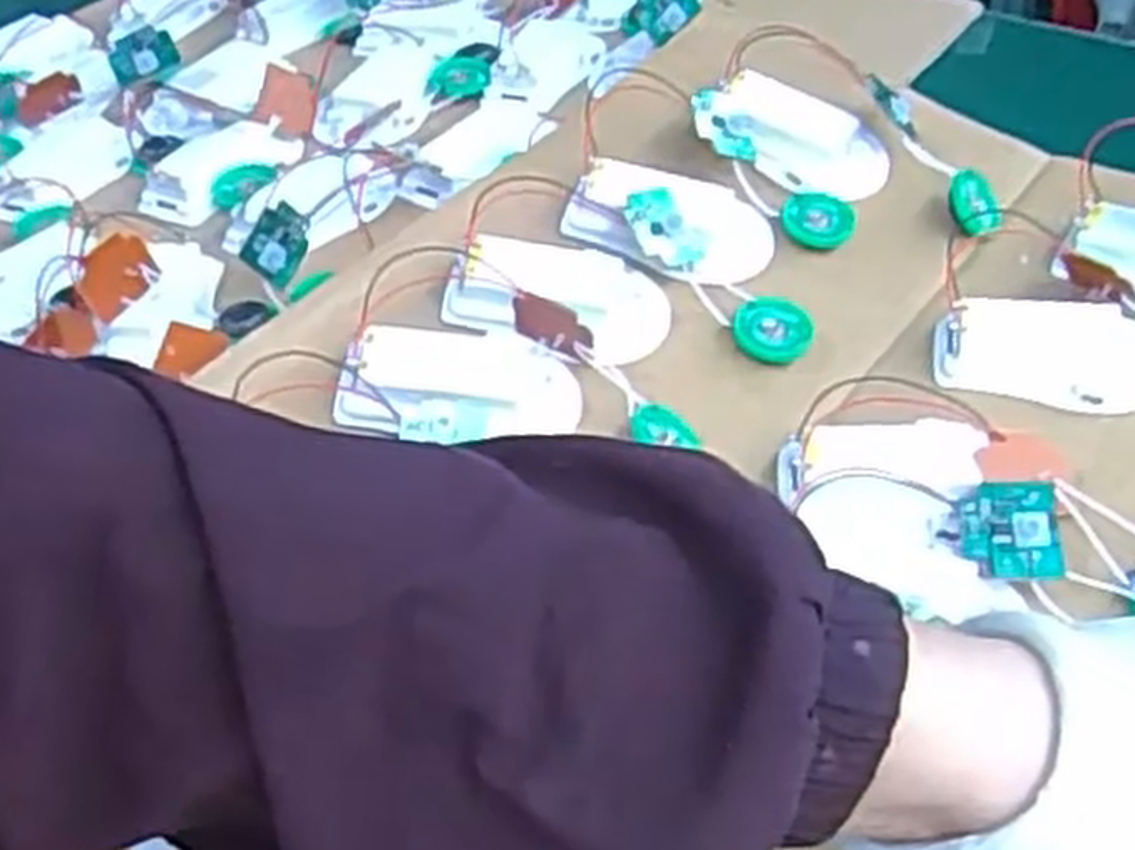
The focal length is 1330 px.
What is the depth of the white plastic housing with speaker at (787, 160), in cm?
54.7
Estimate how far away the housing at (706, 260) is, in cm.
51.1
